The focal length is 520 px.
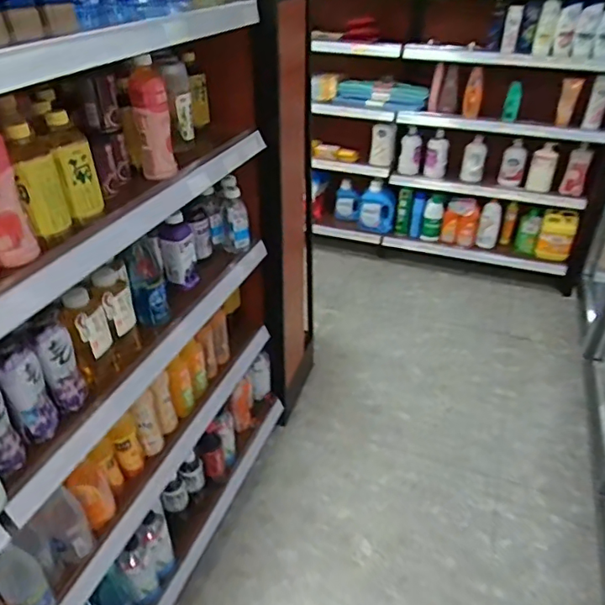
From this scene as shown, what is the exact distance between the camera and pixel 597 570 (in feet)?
4.44

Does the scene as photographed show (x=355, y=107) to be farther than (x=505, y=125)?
Yes

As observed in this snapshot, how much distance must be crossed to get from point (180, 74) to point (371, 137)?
1.65m

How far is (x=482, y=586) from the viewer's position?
136.3 centimetres

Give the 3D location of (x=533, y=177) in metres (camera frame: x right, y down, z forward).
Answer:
(1.055, -0.571, 2.377)

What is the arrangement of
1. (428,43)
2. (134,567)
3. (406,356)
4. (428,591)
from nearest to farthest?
(134,567) → (428,591) → (406,356) → (428,43)

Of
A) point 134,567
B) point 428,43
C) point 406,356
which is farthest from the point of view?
point 428,43

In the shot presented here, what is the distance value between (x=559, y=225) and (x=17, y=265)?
7.290 ft

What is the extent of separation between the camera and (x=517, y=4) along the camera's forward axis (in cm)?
212.9

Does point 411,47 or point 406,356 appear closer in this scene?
point 406,356

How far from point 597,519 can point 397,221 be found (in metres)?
1.64

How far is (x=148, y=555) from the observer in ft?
3.79

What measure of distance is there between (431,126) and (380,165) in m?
0.31

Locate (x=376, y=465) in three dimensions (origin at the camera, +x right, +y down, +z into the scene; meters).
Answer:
(0.244, 0.534, 1.706)

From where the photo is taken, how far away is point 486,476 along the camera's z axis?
65.00 inches

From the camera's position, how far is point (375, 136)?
8.298 feet

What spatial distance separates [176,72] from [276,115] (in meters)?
0.27

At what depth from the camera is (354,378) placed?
203.5 centimetres

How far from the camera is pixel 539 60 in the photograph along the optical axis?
218.6 cm

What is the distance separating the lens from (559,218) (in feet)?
7.44

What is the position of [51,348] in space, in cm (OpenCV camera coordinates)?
(-39.2, 7.2, 81.2)

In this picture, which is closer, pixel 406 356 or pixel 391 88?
pixel 406 356

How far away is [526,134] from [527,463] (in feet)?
4.47
